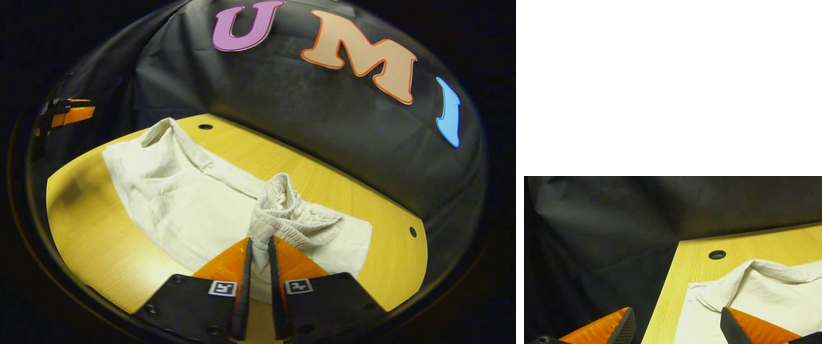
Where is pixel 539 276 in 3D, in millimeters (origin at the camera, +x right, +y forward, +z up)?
(-426, 440, -78)

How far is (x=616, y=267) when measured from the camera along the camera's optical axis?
0.61 m

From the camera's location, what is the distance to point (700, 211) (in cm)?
52.1

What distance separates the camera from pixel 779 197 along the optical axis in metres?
0.45

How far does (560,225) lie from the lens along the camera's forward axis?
477 millimetres

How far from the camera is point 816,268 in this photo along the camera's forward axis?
31.2cm

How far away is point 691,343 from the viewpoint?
26.3cm

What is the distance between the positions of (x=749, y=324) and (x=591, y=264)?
0.58m

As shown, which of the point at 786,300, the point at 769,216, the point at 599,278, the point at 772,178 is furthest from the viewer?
the point at 599,278

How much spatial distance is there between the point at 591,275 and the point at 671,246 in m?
0.32

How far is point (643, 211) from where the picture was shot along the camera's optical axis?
0.52 meters

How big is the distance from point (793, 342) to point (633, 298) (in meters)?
0.66

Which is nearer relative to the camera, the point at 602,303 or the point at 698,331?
the point at 698,331

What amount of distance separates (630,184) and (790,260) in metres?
0.51

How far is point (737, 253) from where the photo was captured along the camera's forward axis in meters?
0.49

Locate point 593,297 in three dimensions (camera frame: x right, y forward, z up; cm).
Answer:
(-31.7, 64.4, -17.9)

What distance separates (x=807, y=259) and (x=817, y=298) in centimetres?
18.4

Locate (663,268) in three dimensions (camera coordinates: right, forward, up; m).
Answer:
(-0.034, 0.639, -0.037)

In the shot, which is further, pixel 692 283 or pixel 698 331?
pixel 692 283

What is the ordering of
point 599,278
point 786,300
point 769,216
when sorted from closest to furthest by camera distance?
point 786,300 → point 769,216 → point 599,278

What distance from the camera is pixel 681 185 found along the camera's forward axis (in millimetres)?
464

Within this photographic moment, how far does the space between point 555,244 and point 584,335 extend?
542 mm

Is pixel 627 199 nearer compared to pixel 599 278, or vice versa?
pixel 627 199
